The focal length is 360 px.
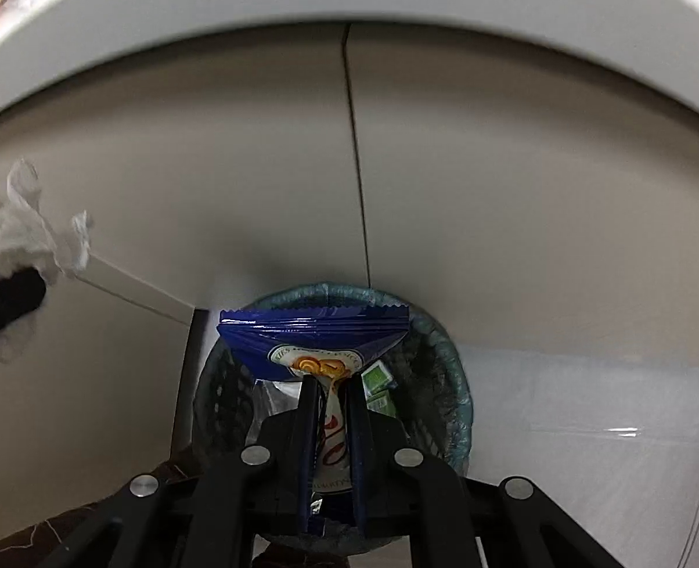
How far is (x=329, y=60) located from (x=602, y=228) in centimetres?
19.1

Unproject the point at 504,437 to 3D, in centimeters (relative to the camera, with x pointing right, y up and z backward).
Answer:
(37.3, -35.8, -73.9)

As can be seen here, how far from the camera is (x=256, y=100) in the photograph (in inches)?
5.76

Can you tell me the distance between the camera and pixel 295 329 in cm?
12.1

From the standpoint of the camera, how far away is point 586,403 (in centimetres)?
73.8

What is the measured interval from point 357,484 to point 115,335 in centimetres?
63.2

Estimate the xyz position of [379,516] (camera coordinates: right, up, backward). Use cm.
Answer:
(0.7, -4.7, -6.2)

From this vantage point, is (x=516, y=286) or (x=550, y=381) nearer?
(x=516, y=286)

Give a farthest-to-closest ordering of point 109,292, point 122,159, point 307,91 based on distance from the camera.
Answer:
point 109,292 → point 122,159 → point 307,91

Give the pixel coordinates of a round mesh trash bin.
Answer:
[449,379]

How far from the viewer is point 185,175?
219 millimetres

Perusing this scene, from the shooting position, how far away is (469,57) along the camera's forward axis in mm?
107

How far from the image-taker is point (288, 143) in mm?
177

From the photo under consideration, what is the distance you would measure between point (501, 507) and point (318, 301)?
31.4 cm

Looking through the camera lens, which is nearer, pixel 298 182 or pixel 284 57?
pixel 284 57

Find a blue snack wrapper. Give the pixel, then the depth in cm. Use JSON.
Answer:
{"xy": [312, 337], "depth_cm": 12.0}

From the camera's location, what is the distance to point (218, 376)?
1.127 feet

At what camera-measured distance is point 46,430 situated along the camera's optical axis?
1.226 feet

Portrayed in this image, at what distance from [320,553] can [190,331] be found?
668mm
